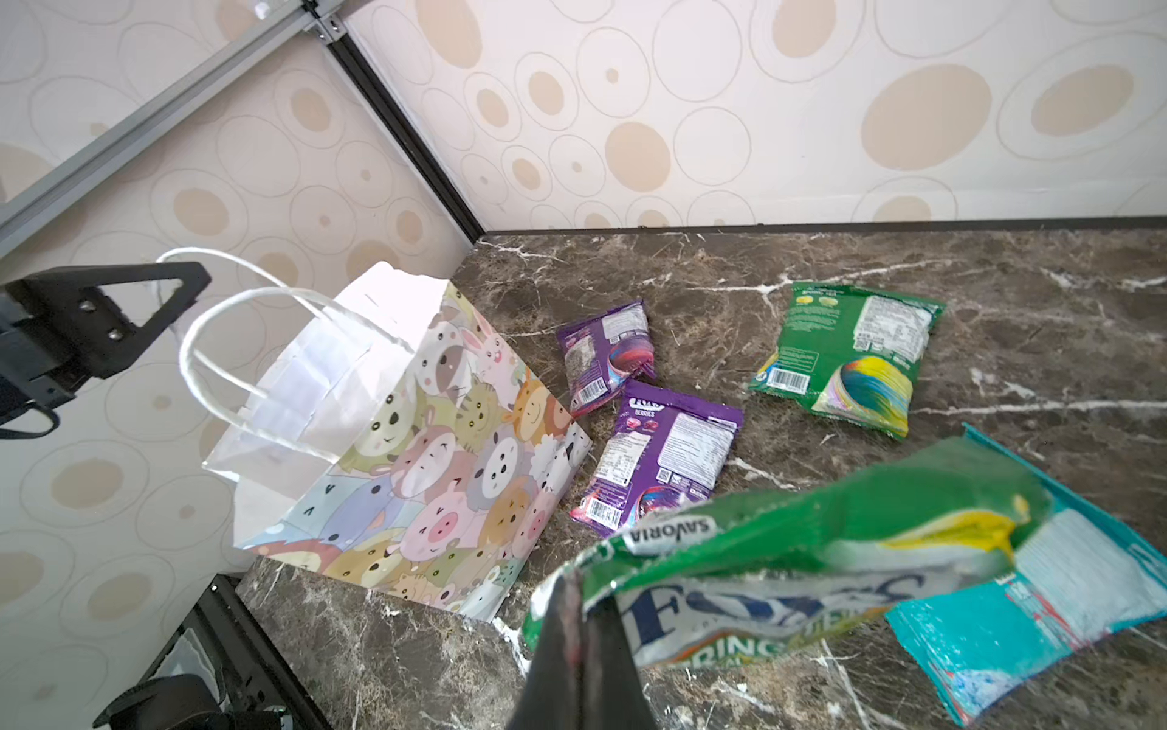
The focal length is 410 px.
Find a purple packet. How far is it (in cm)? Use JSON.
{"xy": [605, 345], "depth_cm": 50.7}
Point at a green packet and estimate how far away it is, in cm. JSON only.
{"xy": [853, 340], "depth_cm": 39.6}
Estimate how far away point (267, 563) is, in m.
0.612
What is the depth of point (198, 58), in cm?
54.5
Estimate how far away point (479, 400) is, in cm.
32.9
